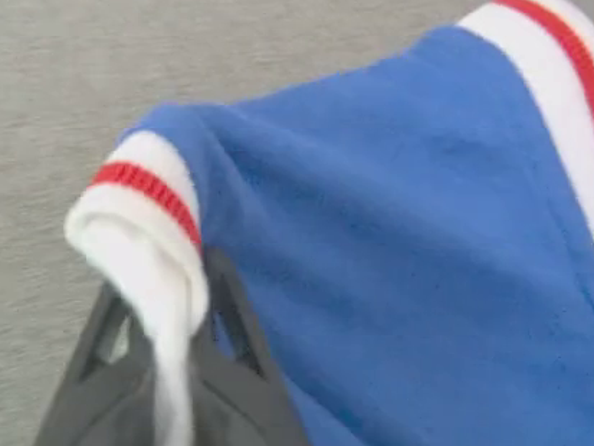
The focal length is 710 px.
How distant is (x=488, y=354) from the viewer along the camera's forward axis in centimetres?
17.6

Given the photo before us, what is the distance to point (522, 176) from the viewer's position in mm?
175

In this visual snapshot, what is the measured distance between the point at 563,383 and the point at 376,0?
15.2cm

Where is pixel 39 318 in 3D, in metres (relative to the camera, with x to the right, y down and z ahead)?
(-0.065, 0.024, 0.176)

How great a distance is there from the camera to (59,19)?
23.3 centimetres

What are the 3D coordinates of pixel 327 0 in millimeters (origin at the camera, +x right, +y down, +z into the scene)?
(11, -82, 263)

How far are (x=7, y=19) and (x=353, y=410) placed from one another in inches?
6.62

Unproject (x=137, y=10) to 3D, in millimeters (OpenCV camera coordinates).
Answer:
(-56, -74, 242)

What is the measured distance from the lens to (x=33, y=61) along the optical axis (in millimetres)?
220

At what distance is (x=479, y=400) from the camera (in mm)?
172

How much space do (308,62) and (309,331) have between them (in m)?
0.110

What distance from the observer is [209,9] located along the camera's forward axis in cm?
24.8

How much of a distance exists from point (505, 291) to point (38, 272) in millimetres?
115

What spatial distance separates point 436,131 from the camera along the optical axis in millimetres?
169

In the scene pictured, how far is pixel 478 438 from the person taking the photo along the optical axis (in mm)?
167

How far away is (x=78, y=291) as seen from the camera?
0.181m
